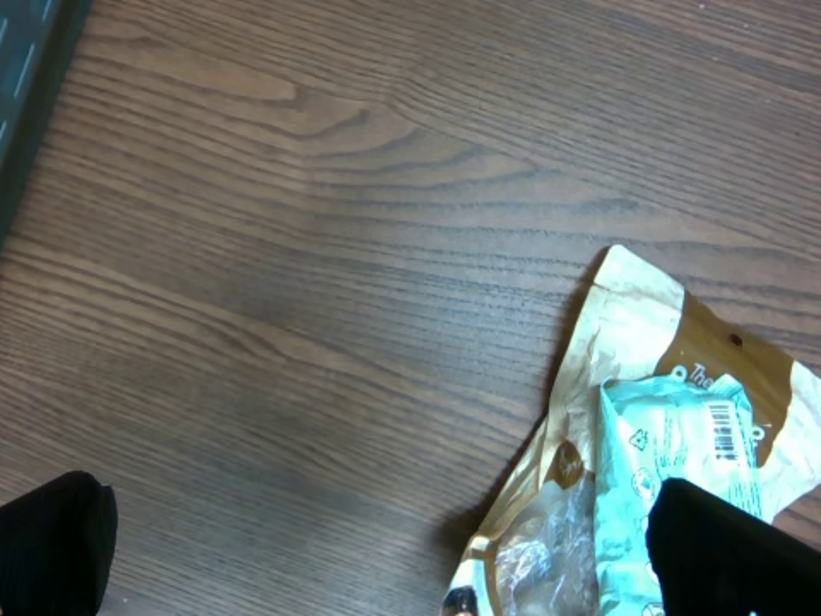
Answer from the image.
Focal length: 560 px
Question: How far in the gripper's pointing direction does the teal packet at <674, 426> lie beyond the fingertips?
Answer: 121 mm.

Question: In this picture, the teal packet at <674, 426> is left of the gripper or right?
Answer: Right.

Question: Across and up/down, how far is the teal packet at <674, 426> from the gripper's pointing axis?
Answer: 131 mm to the right, 77 mm down.

